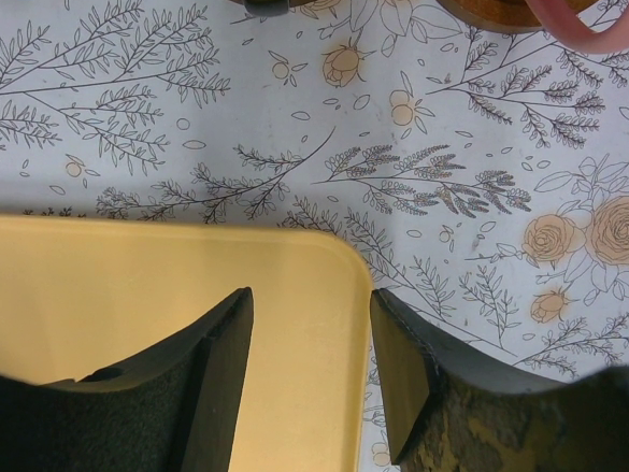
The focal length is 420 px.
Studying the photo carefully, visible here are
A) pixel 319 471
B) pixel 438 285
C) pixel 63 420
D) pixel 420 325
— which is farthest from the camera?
pixel 319 471

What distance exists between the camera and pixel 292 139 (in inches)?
8.42

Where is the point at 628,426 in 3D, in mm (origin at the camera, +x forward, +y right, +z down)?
(33, 25, 15)

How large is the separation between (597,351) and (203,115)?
0.839 feet

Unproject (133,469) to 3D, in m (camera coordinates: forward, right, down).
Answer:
(0.059, -0.026, 0.034)

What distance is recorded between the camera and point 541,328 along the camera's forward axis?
0.237 metres

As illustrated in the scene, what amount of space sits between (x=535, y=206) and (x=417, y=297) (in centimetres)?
7.9

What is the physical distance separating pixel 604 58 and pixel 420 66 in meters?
0.091

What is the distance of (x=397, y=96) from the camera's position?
210 millimetres

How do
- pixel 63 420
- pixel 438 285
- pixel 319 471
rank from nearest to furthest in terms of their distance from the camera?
pixel 63 420
pixel 438 285
pixel 319 471

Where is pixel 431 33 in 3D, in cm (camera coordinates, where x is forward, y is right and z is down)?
(20.5, 5.7, -9.8)

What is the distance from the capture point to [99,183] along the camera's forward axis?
0.712 feet

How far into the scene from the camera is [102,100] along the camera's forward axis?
20.9 centimetres

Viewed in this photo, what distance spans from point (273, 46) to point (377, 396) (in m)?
0.199

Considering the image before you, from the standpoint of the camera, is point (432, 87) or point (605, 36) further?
point (432, 87)

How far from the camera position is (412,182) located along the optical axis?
219 mm

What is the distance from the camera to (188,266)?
0.739 ft

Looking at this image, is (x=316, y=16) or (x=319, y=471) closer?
(x=316, y=16)

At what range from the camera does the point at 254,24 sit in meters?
0.203

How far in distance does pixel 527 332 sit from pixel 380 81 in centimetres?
16.2

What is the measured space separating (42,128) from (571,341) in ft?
1.014

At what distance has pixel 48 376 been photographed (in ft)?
0.778

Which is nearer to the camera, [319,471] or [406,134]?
[406,134]
